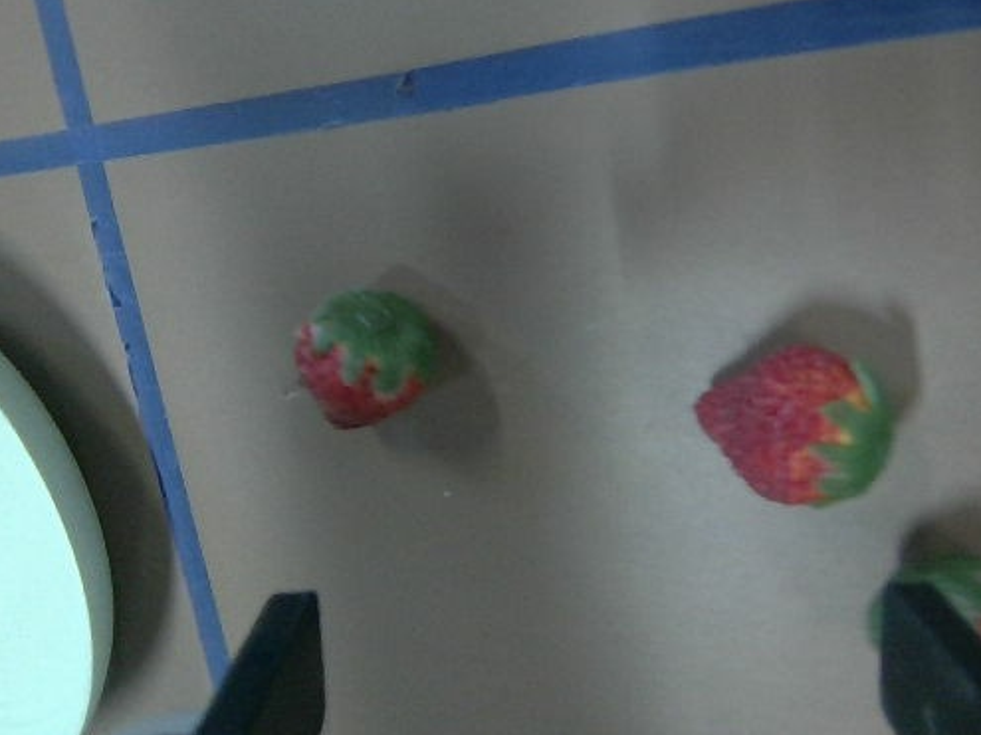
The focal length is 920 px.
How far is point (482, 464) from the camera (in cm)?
22.8
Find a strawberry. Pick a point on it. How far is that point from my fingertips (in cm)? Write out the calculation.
Where the fingertips would meet: at (595, 610), depth ≈ 16.0 cm
Strawberry: at (803, 422), depth ≈ 16.8 cm
Forward = object depth - fingertip depth = 16.8 - 16.0 = 0.8 cm
Right of the fingertips ≈ 3.9 cm
Down from the fingertips ≈ -3.2 cm
Distance = √(forward² + right² + down²) = √(0.8² + 3.9² + (-3.2)²) = 5.1 cm
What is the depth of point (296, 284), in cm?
23.4
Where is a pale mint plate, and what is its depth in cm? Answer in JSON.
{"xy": [0, 593], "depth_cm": 30.2}
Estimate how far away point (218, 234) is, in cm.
23.8
